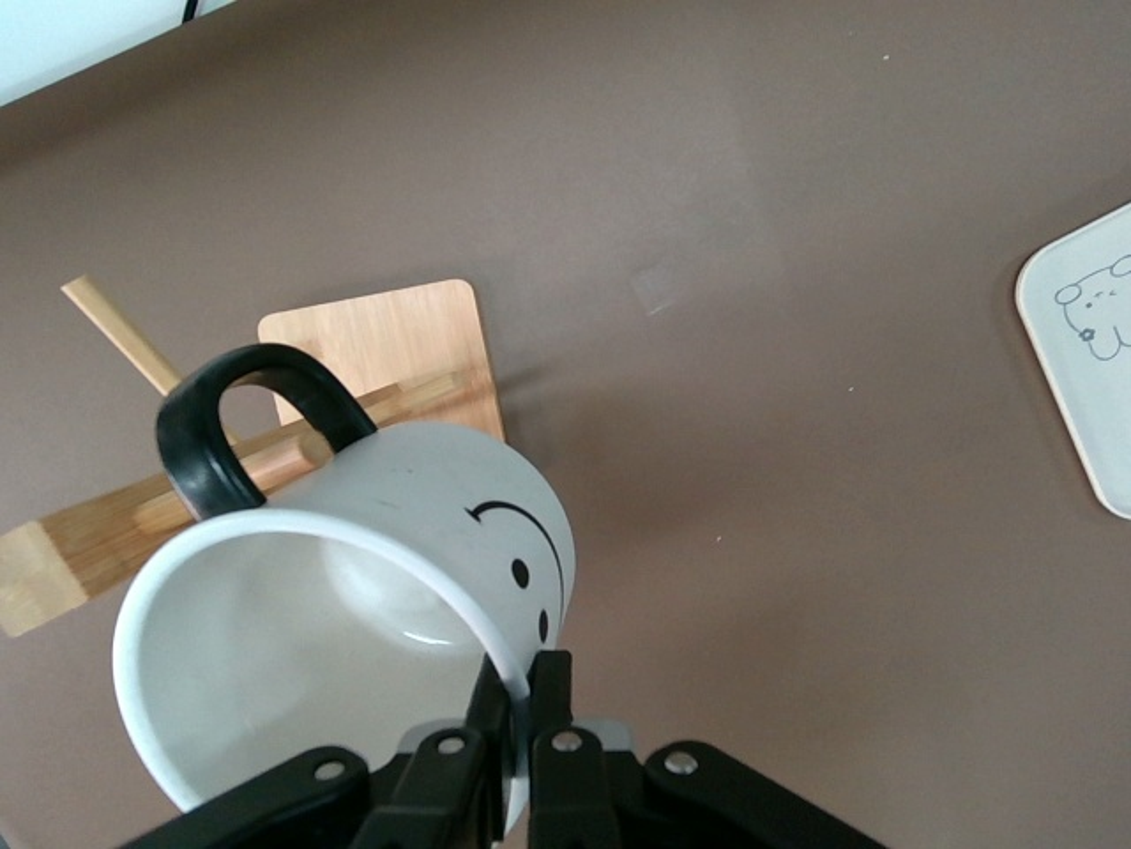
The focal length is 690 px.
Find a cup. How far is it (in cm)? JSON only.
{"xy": [331, 611], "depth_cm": 20.6}
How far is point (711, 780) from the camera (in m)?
0.104
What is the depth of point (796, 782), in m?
0.554
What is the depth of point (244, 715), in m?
0.169
